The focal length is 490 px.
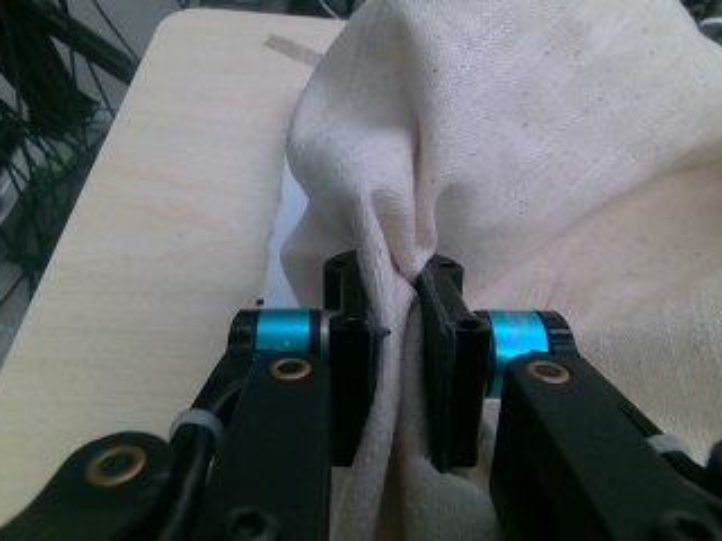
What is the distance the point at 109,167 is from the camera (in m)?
0.234

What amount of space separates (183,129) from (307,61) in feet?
0.278

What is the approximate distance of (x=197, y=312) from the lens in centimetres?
19.9

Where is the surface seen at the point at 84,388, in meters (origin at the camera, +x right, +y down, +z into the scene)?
(-0.104, 0.045, 0.180)

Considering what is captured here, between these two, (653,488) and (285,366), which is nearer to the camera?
(653,488)

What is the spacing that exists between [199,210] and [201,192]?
0.036 feet

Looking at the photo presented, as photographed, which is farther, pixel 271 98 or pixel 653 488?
pixel 271 98

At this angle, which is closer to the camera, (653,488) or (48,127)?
(653,488)

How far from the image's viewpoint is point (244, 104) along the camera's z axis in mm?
263

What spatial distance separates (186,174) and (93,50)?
2.960ft

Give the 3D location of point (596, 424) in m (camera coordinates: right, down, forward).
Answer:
(0.029, 0.019, 0.062)

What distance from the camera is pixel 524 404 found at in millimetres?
68

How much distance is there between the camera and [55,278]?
203 mm

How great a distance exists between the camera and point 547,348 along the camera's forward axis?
82 millimetres

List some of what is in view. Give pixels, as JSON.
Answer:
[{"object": "cream-coloured woven cloth bag", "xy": [587, 170]}]

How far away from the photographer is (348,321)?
0.084m

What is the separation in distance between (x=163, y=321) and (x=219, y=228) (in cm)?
4.9

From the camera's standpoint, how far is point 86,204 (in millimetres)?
223
